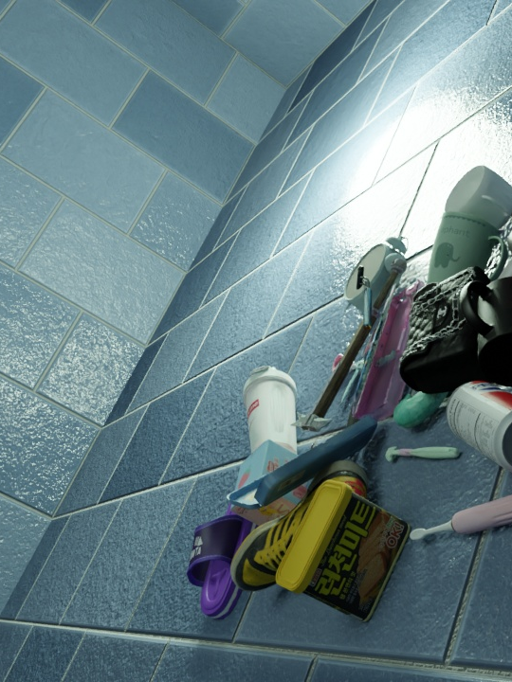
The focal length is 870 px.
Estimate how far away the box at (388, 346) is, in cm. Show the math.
Opposite edges: (420, 281), (373, 416)
Real size parallel to the image plane: about 20.9 cm
Size in pixels = sqrt((420 - 373)^2 + (416 - 281)^2) = 143 px
Depth = focal length * real size / size in pixels = 870 * 20.9 / 143 = 127.2 cm
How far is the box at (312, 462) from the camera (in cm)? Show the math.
Opposite edges: (235, 505), (378, 424)
Real size parallel to the image plane: about 21.9 cm
Size in pixels = sqrt((378 - 235)^2 + (505 - 424)^2) = 164 px
Depth = focal length * real size / size in pixels = 870 * 21.9 / 164 = 116.2 cm
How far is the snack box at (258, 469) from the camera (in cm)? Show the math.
Opposite edges: (269, 440), (269, 521)
Real size parallel to the image plane: about 12.0 cm
Size in pixels = 521 - 440 = 81 px
Depth = focal length * real size / size in pixels = 870 * 12.0 / 81 = 128.9 cm
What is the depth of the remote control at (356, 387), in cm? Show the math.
Opposite edges: (362, 358), (350, 425)
Real size parallel to the image plane: about 10.2 cm
Size in pixels = sqrt((362 - 350)^2 + (425 - 358)^2) = 68 px
Depth = focal length * real size / size in pixels = 870 * 10.2 / 68 = 130.5 cm
